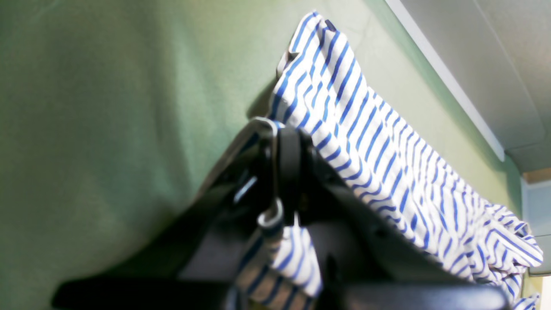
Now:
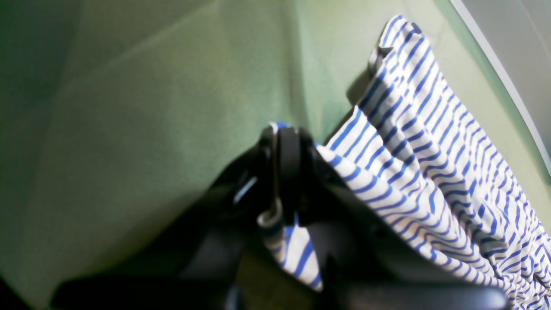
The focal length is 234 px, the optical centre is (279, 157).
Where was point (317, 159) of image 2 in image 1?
on the gripper
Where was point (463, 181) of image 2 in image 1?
[392, 195]
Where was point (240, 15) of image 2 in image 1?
[77, 27]
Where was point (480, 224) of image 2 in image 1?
[413, 239]
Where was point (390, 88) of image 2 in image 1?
[291, 104]
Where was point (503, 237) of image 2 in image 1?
[438, 247]
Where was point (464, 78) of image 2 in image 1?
[395, 75]
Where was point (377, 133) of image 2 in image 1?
hidden
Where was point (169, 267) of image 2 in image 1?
on the gripper
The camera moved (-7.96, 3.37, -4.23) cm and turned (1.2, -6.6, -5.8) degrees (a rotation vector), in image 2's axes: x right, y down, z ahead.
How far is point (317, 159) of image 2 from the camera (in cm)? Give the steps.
In image 1: it moves with the camera, so can't triangulate
Estimated depth ≈ 9.4 cm
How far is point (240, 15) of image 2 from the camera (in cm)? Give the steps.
In image 1: (77, 27)
Lens distortion: small
Corrected for the turn = (77, 27) rotated by (-1.2, 6.6, 5.8) degrees = (134, 27)
Disparity in x = 134 - 240 = -106 px
Pixels from centre = 134 - 279 = -145 px
Depth = (focal length * move right - pixels from centre * move ahead) / disparity = (234 * (-7.96) - (-145) * (-4.23)) / (-106) = (-1862.64 - 613.35) / (-106) = -2475.99 / (-106) = 23.4 cm
